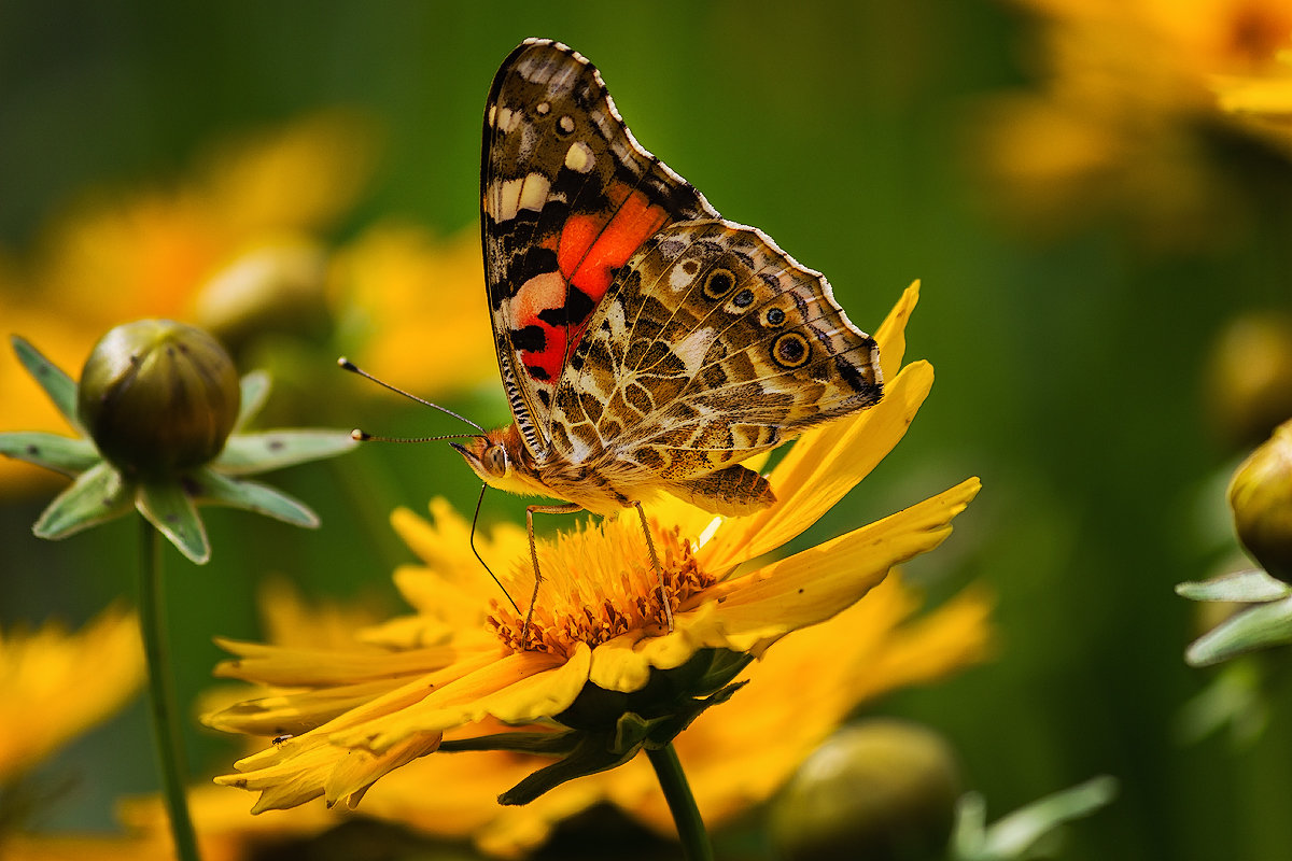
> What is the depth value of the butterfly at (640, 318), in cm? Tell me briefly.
Estimated at 13.8 centimetres.
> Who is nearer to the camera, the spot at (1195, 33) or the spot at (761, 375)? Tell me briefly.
Going with the spot at (761, 375).
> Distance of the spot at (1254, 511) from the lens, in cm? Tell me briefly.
Estimated at 11.8 centimetres.
